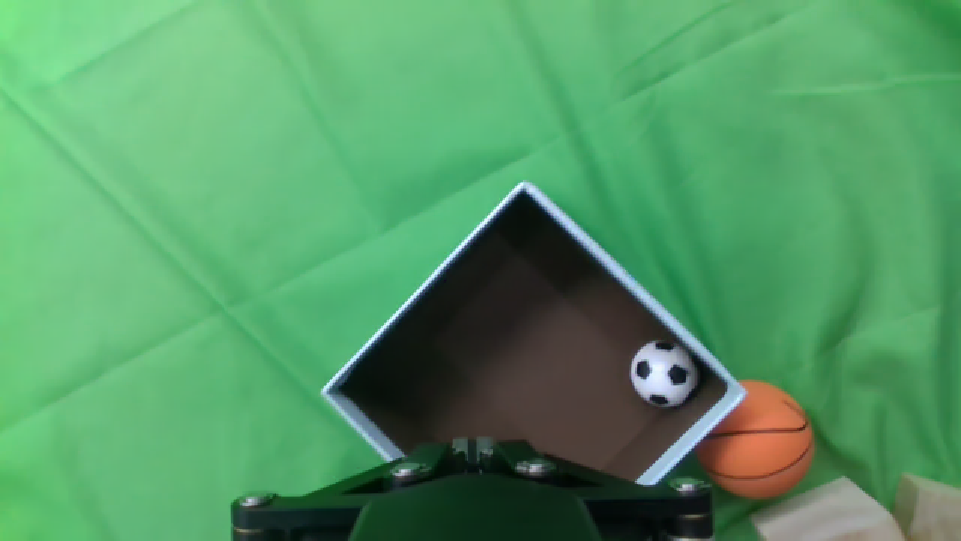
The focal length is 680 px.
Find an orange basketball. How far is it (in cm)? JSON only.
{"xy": [756, 453], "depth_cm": 33.1}
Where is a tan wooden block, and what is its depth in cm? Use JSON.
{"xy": [832, 513], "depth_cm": 34.8}
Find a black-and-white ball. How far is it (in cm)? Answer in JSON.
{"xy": [665, 376], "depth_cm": 35.4}
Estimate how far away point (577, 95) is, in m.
0.39
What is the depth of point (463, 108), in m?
0.40
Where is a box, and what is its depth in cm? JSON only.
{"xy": [496, 361], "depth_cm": 39.7}
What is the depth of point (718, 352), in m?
0.39
